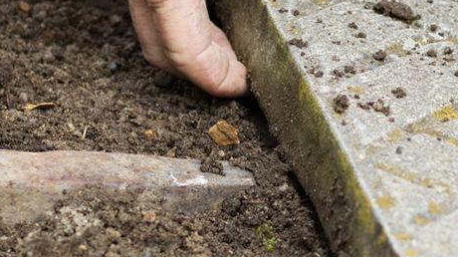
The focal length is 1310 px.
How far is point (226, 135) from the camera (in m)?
2.193
